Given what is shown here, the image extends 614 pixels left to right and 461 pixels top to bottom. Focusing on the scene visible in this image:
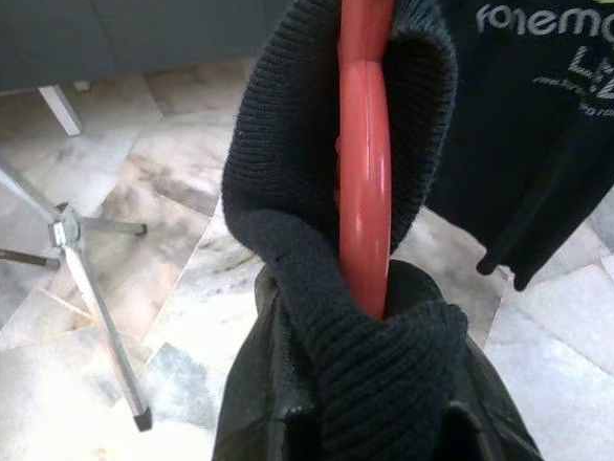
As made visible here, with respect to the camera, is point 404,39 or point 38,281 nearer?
point 404,39

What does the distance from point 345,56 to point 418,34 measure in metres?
0.013

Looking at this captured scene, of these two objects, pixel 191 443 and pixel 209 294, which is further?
pixel 209 294

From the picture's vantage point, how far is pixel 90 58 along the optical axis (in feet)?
3.324

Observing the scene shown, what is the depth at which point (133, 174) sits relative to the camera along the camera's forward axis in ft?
3.776

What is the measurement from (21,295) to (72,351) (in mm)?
209

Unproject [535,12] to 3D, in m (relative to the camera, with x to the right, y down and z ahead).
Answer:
(0.257, -0.245, 0.476)

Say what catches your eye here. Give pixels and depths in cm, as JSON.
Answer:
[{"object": "black collar", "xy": [280, 188], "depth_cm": 9.4}, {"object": "red hook", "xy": [365, 188], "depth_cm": 6.8}]

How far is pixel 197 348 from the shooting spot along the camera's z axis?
838 mm

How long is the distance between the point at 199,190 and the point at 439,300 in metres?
1.082

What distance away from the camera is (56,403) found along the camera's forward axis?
0.794 m

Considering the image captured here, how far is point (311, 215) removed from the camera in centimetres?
9.6

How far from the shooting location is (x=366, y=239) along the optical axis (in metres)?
0.067

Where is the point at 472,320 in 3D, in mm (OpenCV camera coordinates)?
(325, 178, 837)

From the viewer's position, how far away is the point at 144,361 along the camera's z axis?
83.0 cm

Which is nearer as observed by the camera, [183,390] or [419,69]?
[419,69]

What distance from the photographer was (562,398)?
74.4 centimetres

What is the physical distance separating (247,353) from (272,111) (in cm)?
4.9
